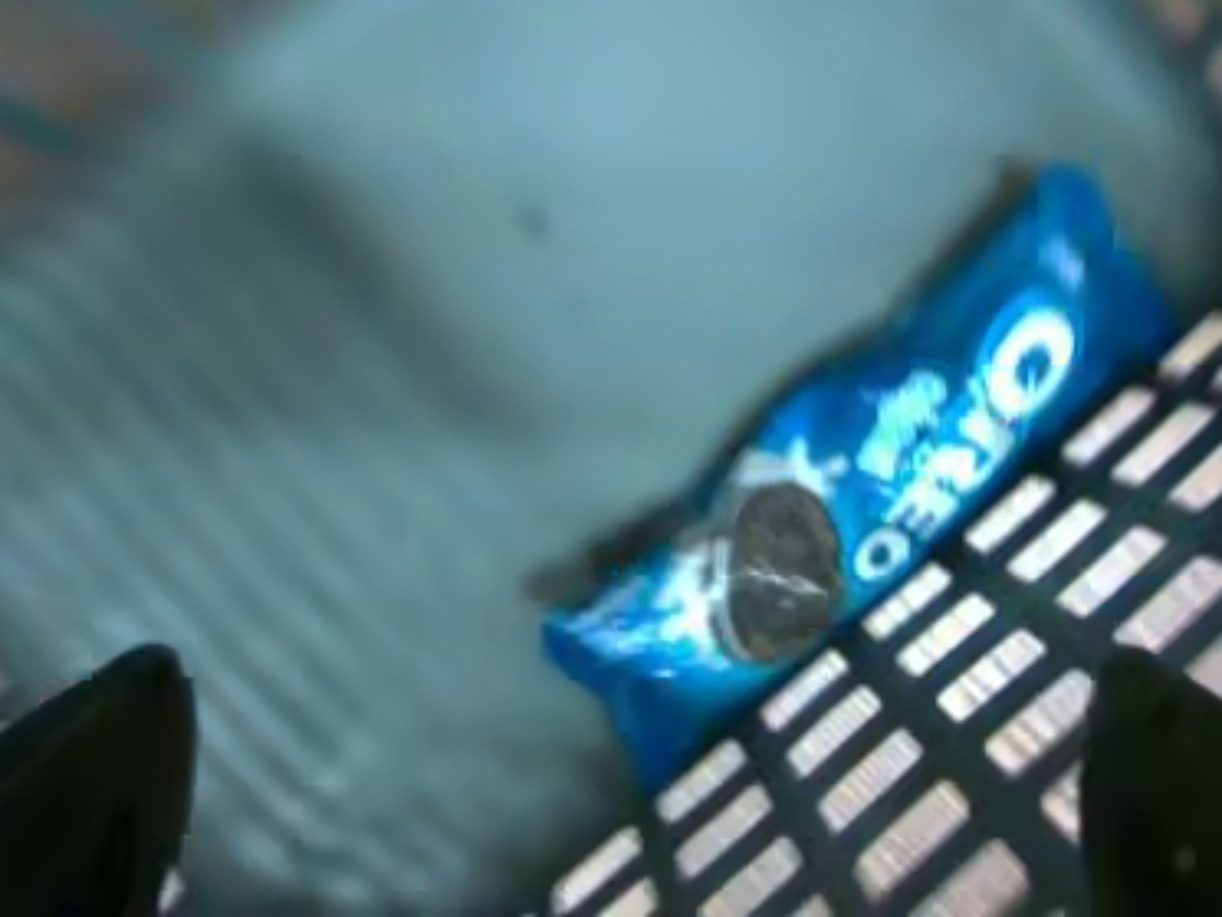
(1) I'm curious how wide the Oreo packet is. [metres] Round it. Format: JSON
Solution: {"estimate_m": 0.06}
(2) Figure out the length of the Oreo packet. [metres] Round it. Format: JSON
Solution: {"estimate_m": 0.19}
